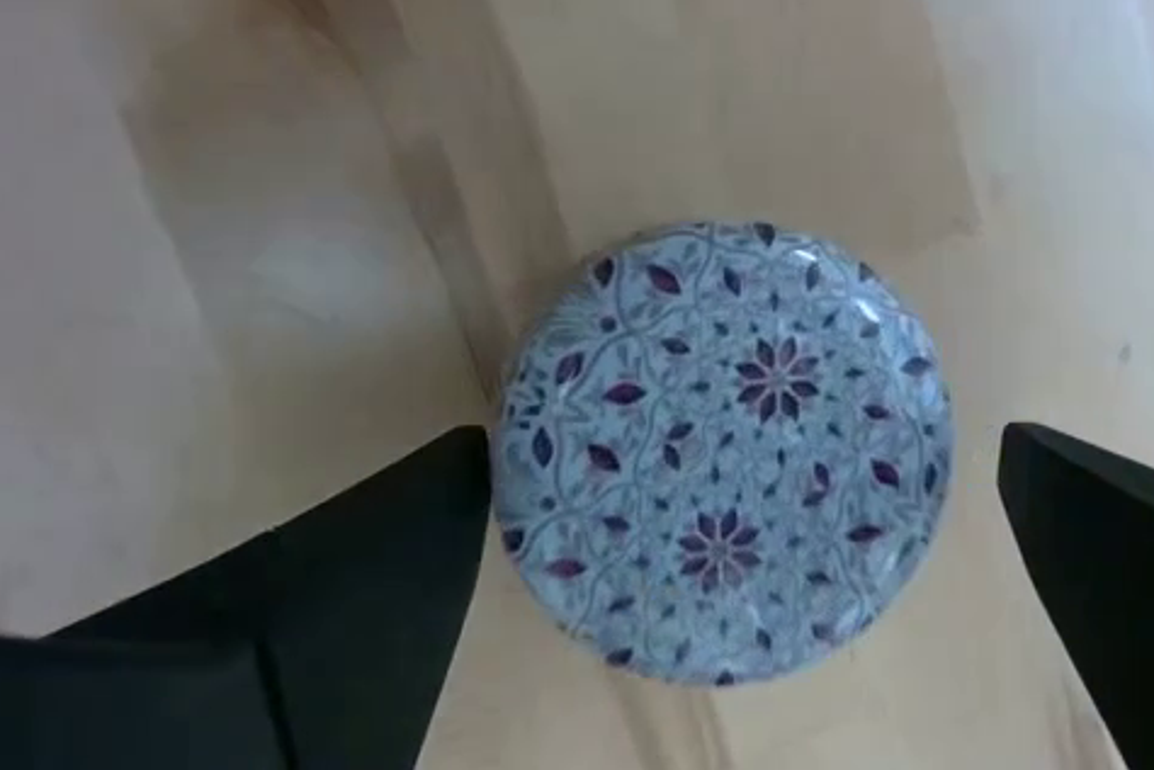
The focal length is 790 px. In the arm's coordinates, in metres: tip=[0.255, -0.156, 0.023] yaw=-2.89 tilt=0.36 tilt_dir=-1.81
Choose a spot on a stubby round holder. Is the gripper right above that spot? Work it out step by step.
Stubby round holder: at (725, 453)
Going straight down, the gripper lands at: (769, 468)
Error right in the image ~ -0.007 m
Error up in the image ~ 0.003 m
Image right, in the arm's axes = (cos(yaw), sin(yaw)) = (cos(-2.89), sin(-2.89)) = (-0.969, -0.249)
Image up, in the arm's axes = (-sin(yaw), cos(yaw)) = (0.249, -0.969)
Move = error right * image right + error up * image up = -0.007 * (-0.969, -0.249) + 0.003 * (0.249, -0.969) = (0.008, -0.001) m
New position = tip + move = (0.255, -0.156) + (0.008, -0.001) = (0.263, -0.157) m
Length of the move = sqrt(0.008**2 + (-0.001)**2) = 0.008 m
Lined up (within 0.02 m)? 0.008 < 0.02, so yes
